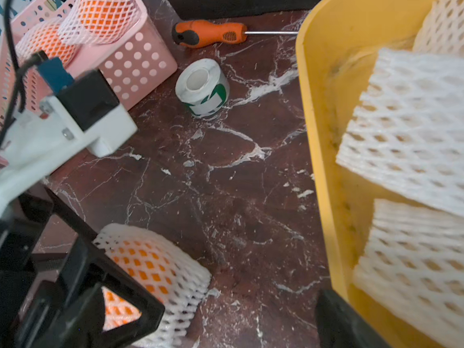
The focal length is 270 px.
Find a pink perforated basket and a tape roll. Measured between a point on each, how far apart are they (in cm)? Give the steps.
Pink perforated basket: pixel (134, 62), depth ~ 31.6 cm
Tape roll: pixel (201, 84), depth ~ 29.1 cm
Gap in the image plane ~ 8.4 cm
Depth gap = 31.6 - 29.1 = 2.5 cm
Total distance = sqrt(gap in the image plane**2 + depth gap**2) = sqrt(8.4**2 + 2.5**2) = 8.8 cm
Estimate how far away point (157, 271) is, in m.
0.204
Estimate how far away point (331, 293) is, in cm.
8.6
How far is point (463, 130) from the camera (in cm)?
12.5
